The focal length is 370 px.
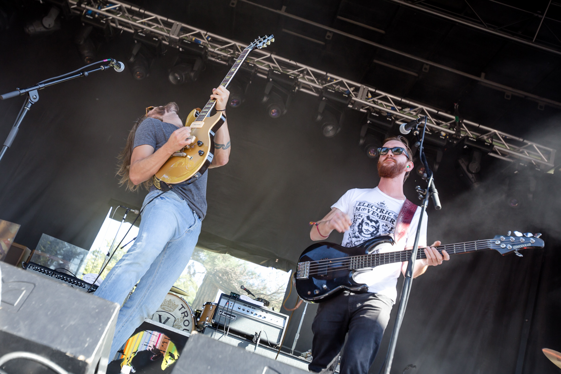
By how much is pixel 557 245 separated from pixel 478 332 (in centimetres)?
159

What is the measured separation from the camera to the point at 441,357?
528 cm

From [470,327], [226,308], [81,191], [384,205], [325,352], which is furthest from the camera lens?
[81,191]

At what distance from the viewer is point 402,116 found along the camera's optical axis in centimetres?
557

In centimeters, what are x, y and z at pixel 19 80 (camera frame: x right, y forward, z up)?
(-409, 580, 167)

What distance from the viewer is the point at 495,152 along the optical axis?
559 cm

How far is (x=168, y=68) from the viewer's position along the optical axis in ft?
19.4

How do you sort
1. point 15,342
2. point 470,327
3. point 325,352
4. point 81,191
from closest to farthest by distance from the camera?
1. point 15,342
2. point 325,352
3. point 470,327
4. point 81,191

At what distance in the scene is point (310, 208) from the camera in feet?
20.6

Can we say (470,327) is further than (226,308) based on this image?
Yes

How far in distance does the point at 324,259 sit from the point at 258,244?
12.1 ft

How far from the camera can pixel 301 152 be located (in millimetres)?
6246

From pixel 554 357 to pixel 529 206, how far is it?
2.87 metres

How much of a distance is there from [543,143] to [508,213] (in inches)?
44.4

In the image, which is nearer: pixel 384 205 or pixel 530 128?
pixel 384 205

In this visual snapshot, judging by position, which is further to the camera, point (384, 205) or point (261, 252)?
point (261, 252)

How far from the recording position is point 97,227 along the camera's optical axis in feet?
20.5

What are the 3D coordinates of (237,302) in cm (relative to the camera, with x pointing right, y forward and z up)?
(-49, 416, -130)

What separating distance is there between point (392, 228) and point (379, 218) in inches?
4.7

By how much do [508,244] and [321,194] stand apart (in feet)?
12.5

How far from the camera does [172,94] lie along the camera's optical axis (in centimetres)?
615

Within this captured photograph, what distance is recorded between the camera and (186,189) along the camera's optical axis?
2332mm

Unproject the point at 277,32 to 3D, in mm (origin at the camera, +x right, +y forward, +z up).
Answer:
(-46, 5594, 2326)
